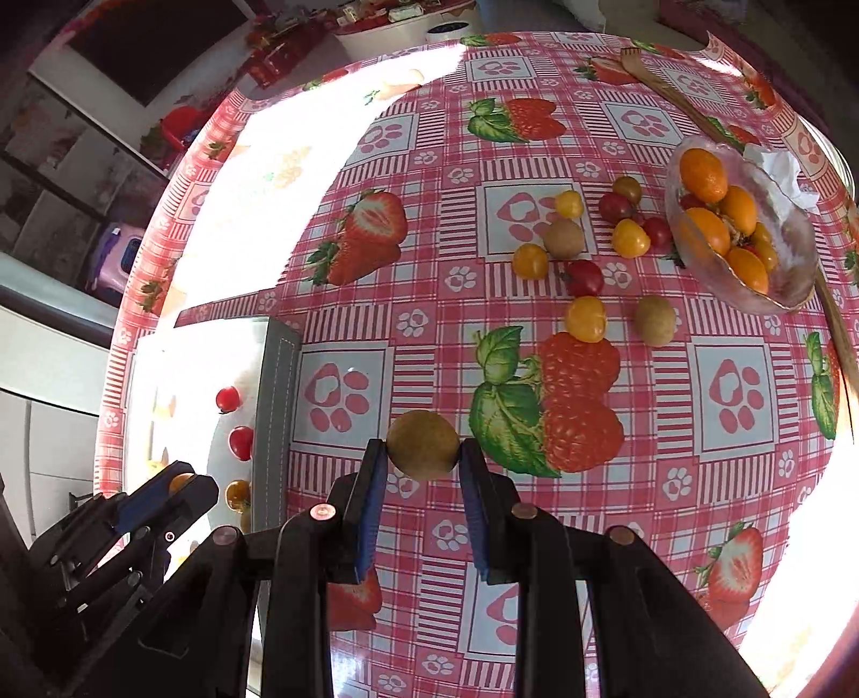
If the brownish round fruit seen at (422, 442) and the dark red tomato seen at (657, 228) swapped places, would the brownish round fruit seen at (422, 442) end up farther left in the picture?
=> no
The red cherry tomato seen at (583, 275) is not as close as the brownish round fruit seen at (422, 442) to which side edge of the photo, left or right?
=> left
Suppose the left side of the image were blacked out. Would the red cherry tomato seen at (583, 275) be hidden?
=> no
